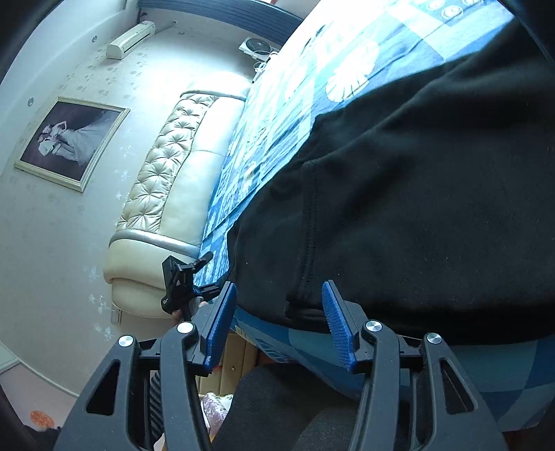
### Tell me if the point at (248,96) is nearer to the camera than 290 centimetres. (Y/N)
Y

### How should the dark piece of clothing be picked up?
Pinch a fold of the fabric gently and lift it slowly so it doesn't drag the sheet along.

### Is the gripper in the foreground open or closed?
Open

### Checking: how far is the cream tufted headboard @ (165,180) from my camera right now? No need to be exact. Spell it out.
one hundred five centimetres

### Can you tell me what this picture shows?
A robotic gripper is near the edge of a bed with a blue patterned sheet and a dark garment lying on it, with a tufted headboard and a framed picture on the wall behind.

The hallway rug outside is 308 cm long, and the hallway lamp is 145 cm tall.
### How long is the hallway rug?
308 cm

